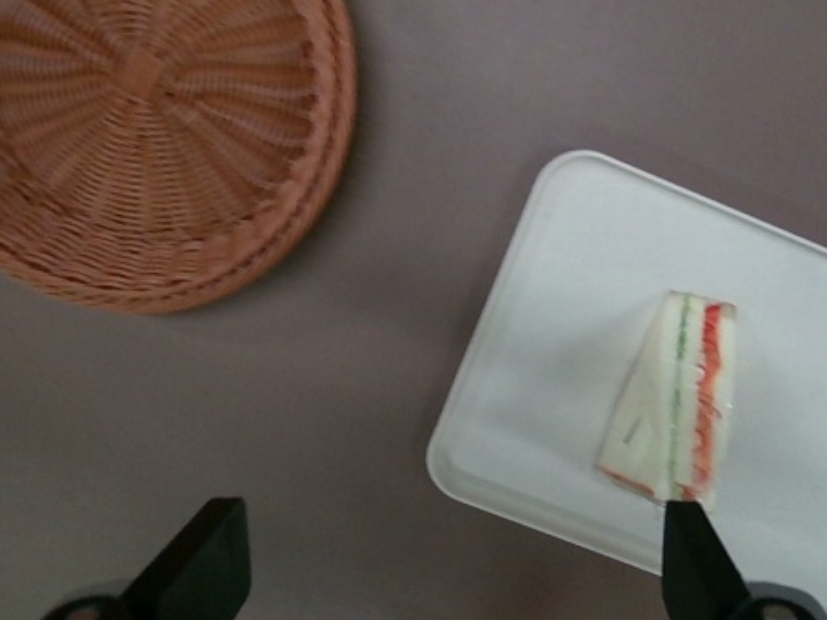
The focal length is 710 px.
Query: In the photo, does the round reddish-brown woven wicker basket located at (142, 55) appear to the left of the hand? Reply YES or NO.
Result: YES.
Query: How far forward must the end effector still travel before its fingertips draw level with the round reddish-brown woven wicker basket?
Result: 31.8 cm.
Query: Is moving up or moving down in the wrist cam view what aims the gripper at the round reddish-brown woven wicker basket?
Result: Up.
